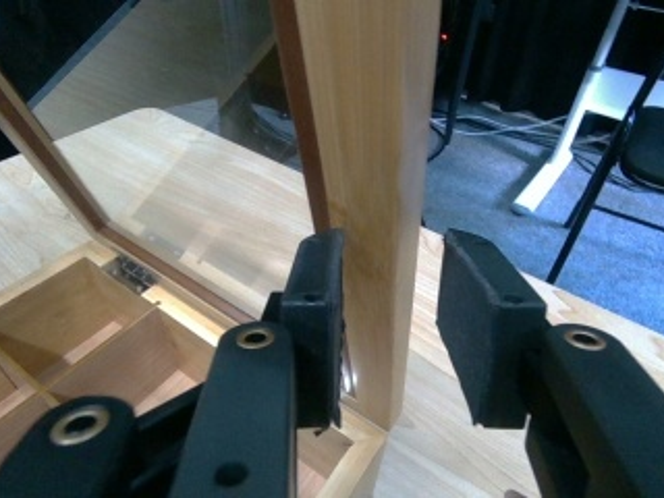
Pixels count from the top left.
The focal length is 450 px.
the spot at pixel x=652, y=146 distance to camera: 0.924m
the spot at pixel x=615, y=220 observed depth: 1.433m
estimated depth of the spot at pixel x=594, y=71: 1.382m
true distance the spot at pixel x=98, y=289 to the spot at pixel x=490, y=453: 0.278m
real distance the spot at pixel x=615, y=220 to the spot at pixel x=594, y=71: 0.481m
